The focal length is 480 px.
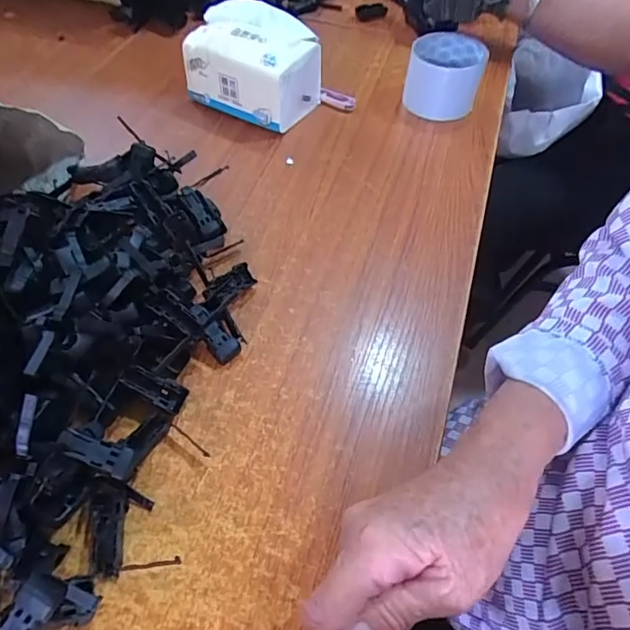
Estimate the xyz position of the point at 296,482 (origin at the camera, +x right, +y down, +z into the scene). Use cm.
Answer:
(-1.3, 11.3, 31.9)

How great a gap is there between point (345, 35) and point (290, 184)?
34.2 centimetres

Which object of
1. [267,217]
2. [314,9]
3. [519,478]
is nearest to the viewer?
[519,478]

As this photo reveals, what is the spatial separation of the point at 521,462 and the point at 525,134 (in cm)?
61.2

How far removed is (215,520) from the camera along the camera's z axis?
0.302m

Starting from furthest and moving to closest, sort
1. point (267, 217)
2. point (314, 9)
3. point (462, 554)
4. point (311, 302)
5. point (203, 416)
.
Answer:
point (314, 9) > point (267, 217) > point (311, 302) > point (203, 416) > point (462, 554)

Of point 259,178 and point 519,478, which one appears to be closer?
point 519,478

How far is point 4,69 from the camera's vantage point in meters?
0.643

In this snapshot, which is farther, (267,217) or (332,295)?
(267,217)

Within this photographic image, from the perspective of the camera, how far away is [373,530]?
22.3 cm

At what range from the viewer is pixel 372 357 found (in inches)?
15.14

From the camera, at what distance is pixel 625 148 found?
2.295 ft

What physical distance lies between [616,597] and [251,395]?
24.6 cm

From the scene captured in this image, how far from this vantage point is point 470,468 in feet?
0.802

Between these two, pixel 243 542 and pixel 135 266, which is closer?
pixel 243 542

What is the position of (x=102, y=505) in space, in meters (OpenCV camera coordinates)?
(-0.135, 0.121, 0.297)

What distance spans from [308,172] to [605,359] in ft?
1.111

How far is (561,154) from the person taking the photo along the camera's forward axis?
28.32 inches

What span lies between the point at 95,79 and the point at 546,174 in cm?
64.0

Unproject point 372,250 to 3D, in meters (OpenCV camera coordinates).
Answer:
(0.052, -0.059, 0.450)

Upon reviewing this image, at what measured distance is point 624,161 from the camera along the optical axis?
0.700 m

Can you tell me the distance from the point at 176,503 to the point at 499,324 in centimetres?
85.2

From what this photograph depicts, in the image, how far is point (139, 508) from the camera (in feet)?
0.992
